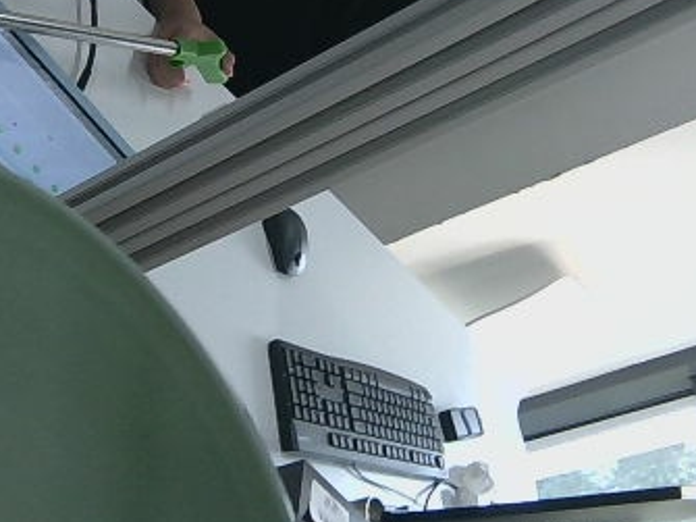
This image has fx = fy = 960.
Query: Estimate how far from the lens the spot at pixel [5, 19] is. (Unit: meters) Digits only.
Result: 0.951
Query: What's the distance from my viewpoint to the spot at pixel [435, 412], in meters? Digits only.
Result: 1.689
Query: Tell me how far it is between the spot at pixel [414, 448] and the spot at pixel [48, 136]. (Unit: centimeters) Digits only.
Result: 78.9
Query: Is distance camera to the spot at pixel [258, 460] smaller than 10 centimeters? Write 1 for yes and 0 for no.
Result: 0
